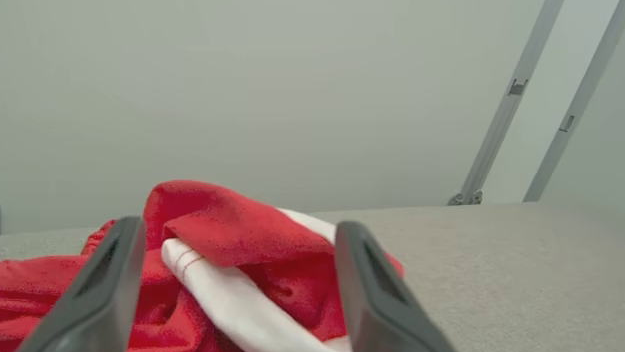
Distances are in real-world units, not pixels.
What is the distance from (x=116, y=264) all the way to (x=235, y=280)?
0.098 meters

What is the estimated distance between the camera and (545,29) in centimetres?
114.1

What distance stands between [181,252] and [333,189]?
2.637 ft

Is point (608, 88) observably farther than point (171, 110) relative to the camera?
Yes

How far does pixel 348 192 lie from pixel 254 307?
85.6 centimetres

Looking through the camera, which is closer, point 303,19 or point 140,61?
point 140,61

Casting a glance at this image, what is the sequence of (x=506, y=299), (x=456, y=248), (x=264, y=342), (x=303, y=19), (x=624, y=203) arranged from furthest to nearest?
(x=624, y=203) > (x=303, y=19) > (x=456, y=248) > (x=506, y=299) > (x=264, y=342)

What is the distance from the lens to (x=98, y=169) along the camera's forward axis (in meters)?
0.678

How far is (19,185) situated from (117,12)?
26.7 centimetres

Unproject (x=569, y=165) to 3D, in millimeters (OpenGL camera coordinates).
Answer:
(556, 21, -1153)

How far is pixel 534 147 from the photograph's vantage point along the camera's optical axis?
1.212 metres

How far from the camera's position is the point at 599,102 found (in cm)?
109.6

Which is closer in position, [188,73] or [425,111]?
[188,73]

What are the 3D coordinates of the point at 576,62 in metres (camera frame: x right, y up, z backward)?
(0.552, 0.238, -1.127)

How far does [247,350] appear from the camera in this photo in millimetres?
160

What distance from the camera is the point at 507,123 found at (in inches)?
48.41

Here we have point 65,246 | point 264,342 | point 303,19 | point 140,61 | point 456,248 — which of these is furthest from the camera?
point 303,19

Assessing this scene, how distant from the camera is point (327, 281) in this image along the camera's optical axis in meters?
0.178

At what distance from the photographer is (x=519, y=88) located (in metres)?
1.190

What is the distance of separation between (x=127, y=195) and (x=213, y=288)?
1.974 feet

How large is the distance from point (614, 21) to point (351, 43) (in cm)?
58.1

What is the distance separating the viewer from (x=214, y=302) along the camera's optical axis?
0.169 m

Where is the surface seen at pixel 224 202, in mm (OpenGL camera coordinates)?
(-36, -11, -197)
